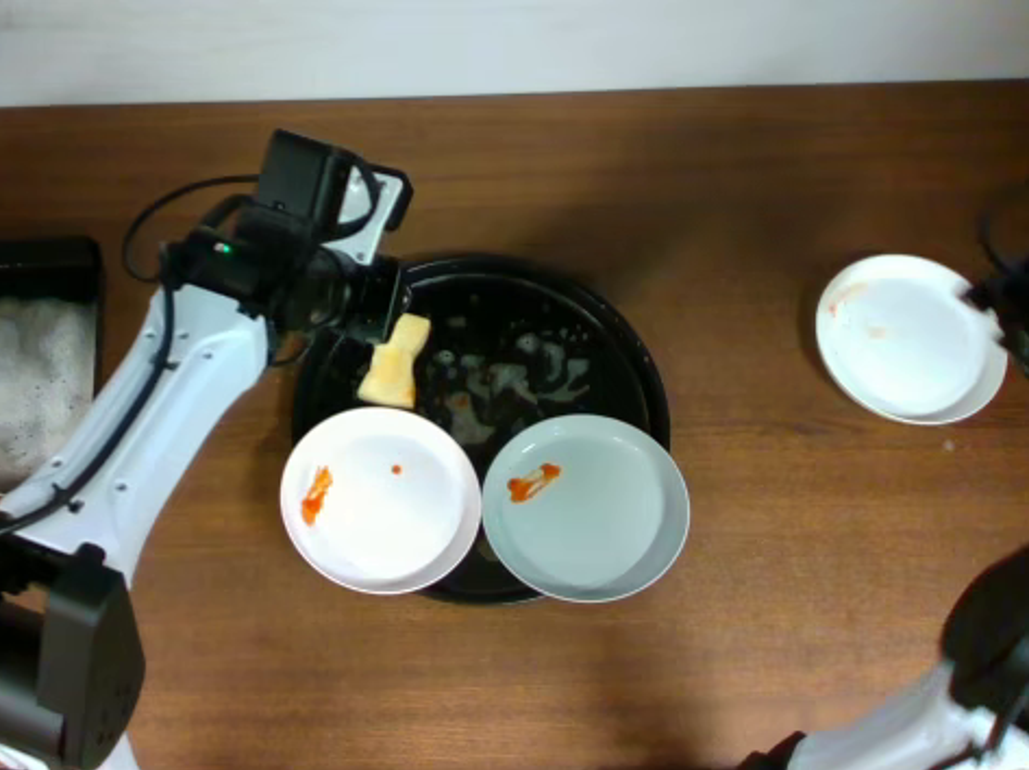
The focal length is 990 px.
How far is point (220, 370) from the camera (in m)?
0.541
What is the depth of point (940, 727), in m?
0.556
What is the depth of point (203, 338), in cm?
54.1
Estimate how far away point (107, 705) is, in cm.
47.8
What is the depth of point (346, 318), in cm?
74.4
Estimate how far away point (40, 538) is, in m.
0.455
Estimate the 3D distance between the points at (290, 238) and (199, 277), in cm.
8.2
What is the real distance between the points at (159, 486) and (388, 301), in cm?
27.8
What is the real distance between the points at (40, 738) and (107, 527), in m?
0.107
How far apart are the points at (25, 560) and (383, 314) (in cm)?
34.3
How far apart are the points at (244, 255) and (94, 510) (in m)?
0.185
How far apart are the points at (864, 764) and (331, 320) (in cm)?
45.3
